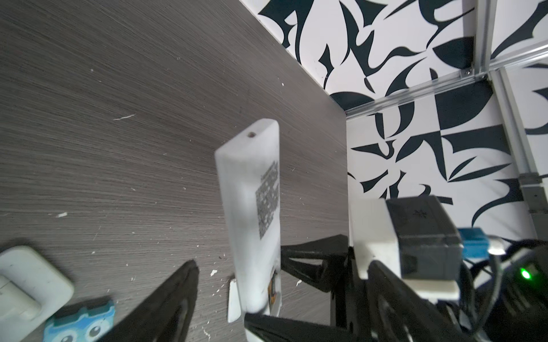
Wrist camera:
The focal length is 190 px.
The camera's distance to point (217, 87) comes out to 35 cm.
From the viewpoint of this photo, point (229, 36) is 39 cm away.
Seen from the camera, point (257, 243) lies at a depth of 11 cm.
The photo places point (101, 14) at a depth of 24 cm.
Relative to the camera, point (442, 65) sits at a depth of 60 cm.
The camera sees point (313, 112) at a depth of 61 cm.
Looking through the camera, point (423, 161) is about 64 cm away.
